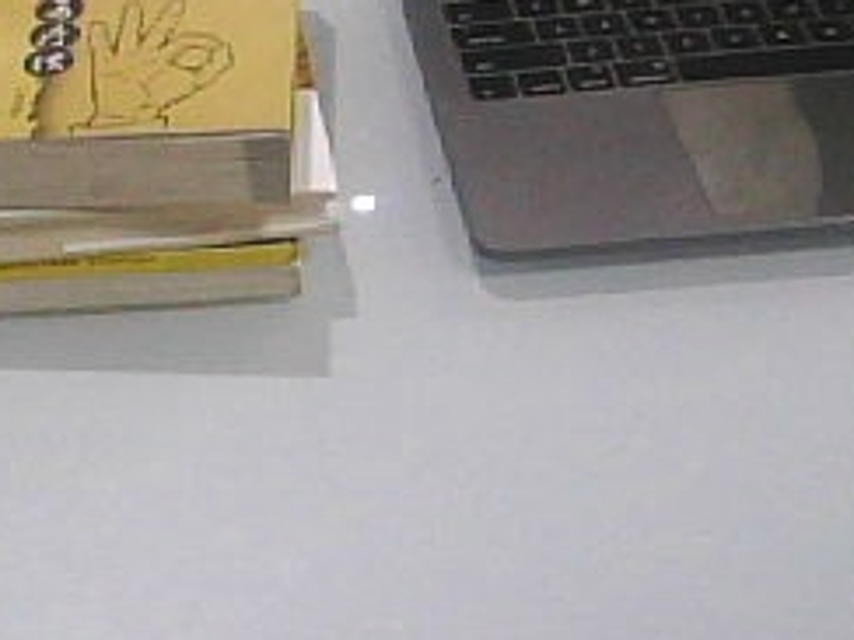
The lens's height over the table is 38.0 cm.
